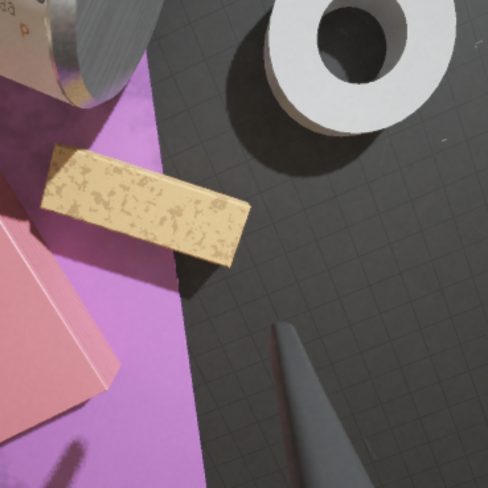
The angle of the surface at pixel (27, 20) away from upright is 47°.
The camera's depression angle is 79°.
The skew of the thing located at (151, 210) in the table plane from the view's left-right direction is 19°.
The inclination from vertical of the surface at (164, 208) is 90°.
